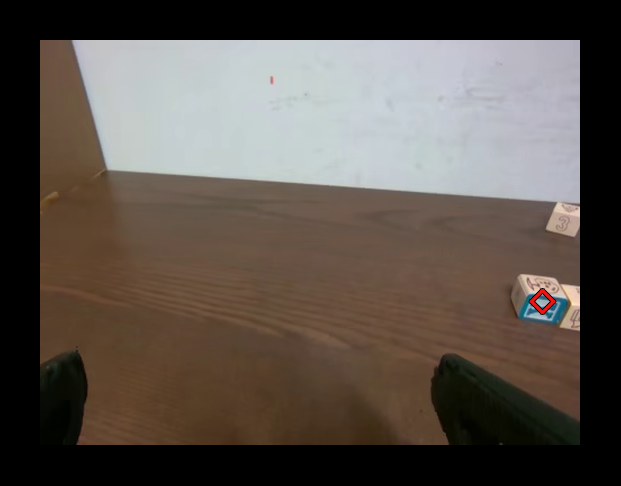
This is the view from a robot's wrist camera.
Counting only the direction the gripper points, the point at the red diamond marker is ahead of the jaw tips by 19.3 cm.
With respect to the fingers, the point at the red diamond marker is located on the right.
